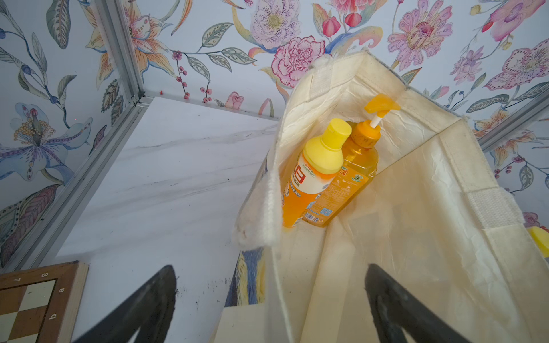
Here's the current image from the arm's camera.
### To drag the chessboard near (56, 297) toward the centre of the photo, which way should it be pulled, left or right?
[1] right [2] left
1

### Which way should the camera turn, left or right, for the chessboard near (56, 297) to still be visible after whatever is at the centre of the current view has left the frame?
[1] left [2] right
1

